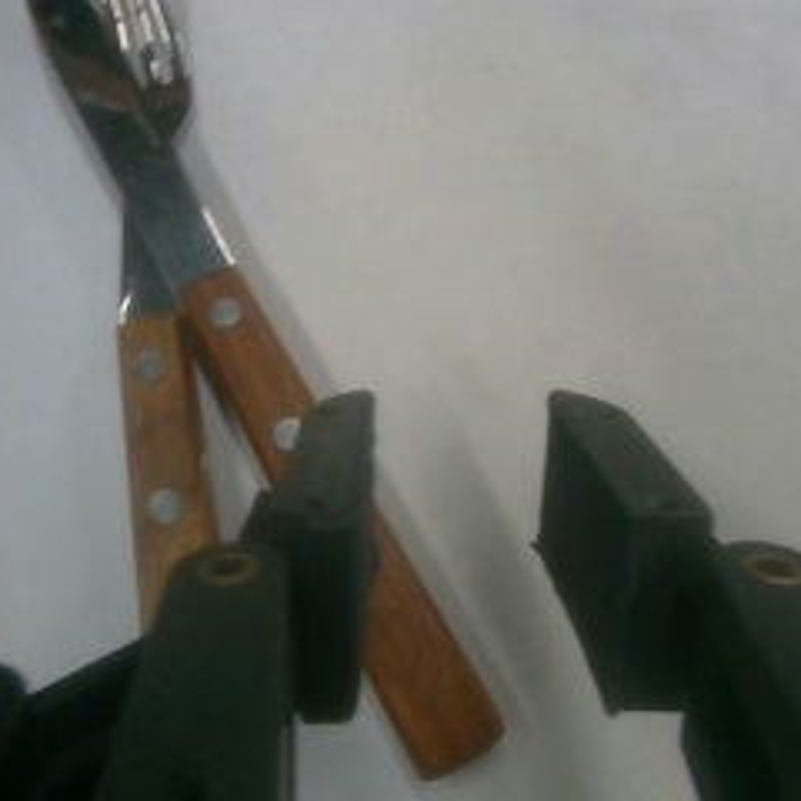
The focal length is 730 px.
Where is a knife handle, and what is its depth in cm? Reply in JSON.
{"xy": [168, 478], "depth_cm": 11.6}
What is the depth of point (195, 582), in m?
0.07
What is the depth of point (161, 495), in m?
0.11
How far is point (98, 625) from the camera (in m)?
0.13
